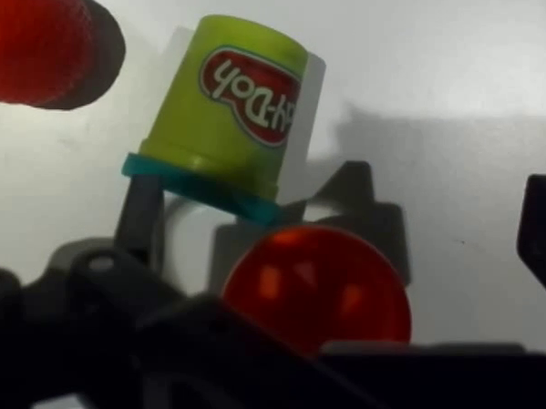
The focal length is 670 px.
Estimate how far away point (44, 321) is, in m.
0.109
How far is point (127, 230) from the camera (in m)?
0.129
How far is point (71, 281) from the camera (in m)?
0.112
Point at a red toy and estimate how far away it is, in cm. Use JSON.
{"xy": [19, 40], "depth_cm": 19.2}
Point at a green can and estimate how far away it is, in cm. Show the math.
Location: (213, 145)
Endpoints: (197, 200), (258, 24)
Size in the image = sqrt((258 - 197)^2 + (200 - 24)^2) = 186 px
Physical size ≈ 5.5 cm
Depth = focal length * physical size / size in the image = 670 * 5.5 / 186 = 19.8 cm
